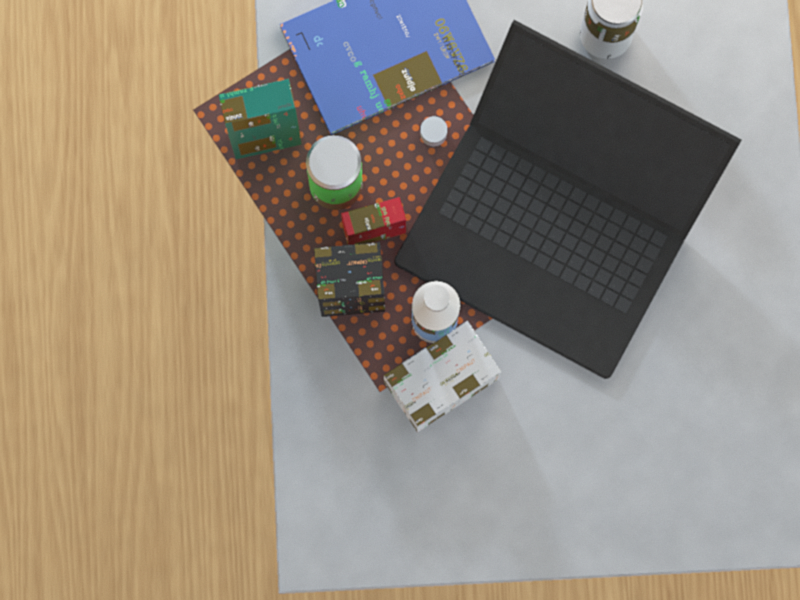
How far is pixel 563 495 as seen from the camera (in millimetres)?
2607

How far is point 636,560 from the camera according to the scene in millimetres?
2593

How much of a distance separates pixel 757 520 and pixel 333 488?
51.9cm

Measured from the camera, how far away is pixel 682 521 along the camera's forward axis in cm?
260.2

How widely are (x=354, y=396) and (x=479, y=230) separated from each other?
0.258m

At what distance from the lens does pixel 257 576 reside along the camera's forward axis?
3.453m

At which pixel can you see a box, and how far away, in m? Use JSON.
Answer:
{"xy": [261, 119], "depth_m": 2.528}

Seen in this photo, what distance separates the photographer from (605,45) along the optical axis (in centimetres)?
264.6

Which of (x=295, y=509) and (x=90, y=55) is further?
(x=90, y=55)

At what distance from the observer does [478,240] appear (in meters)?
2.651

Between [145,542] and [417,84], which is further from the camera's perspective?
[145,542]

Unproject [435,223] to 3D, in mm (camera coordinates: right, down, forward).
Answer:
(44, -95, 2654)

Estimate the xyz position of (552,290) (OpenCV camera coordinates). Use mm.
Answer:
(189, -12, 2640)

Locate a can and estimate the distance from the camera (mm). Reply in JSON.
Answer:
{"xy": [334, 172], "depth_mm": 2553}

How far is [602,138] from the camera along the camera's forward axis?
259.5 centimetres

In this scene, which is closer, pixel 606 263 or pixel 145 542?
pixel 606 263

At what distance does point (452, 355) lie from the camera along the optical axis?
2573mm

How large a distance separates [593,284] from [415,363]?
0.250 metres

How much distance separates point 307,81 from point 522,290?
1.241ft
